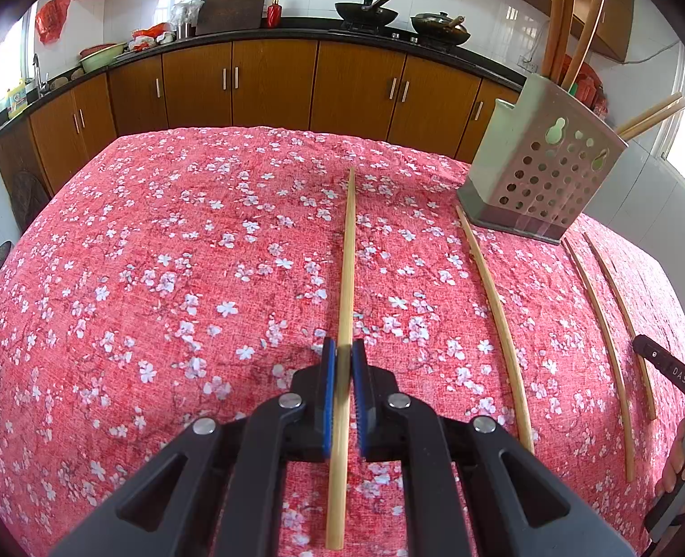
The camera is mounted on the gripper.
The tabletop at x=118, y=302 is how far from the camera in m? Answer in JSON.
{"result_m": 0.121}
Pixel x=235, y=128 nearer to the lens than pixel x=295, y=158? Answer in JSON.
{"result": false}
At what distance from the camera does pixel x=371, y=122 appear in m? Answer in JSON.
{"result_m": 1.134}
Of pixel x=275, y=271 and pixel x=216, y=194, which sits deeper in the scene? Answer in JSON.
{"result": "pixel x=216, y=194"}
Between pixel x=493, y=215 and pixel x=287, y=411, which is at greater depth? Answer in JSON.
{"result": "pixel x=493, y=215"}
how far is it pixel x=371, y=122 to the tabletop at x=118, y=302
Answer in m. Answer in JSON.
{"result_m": 1.279}
